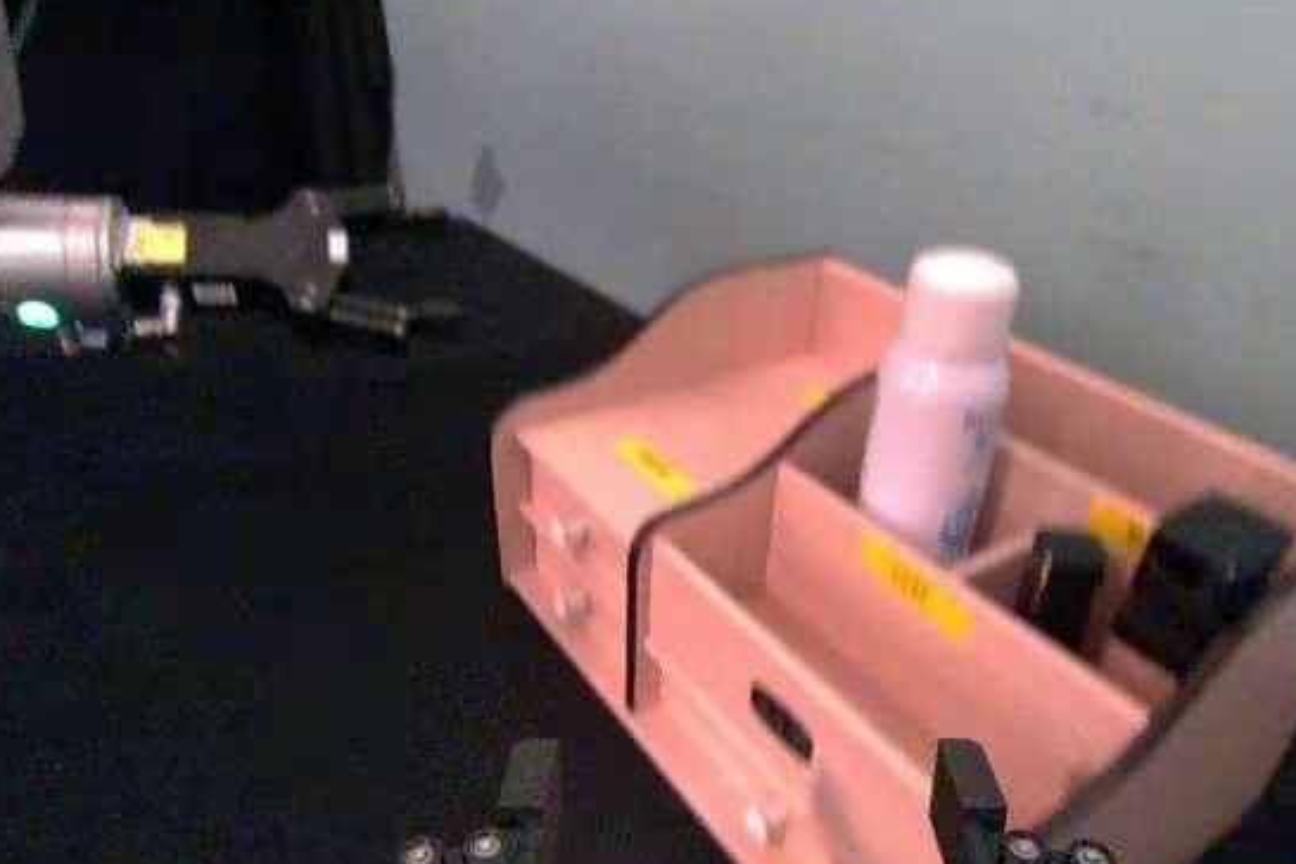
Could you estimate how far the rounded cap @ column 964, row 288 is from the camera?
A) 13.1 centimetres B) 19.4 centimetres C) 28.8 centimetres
C)
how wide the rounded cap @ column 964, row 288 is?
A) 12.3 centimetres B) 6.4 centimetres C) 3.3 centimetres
C)
